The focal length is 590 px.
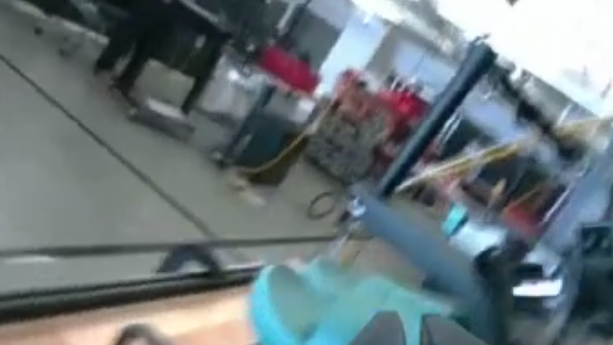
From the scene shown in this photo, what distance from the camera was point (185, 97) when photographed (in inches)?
191.04

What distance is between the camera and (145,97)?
4.81 m

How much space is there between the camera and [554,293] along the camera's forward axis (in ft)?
2.07

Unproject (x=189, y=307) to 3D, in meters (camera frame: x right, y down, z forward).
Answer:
(-0.126, 0.148, 0.642)

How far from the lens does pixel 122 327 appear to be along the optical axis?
55.2 cm

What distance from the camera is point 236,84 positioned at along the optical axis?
4.77m

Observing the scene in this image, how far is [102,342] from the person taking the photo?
51.7cm

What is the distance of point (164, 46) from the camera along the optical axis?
475.7 cm

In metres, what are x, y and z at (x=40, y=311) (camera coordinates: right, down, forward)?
(-0.228, 0.121, 0.516)

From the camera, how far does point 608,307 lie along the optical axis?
0.59 meters

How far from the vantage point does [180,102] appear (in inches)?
191.48
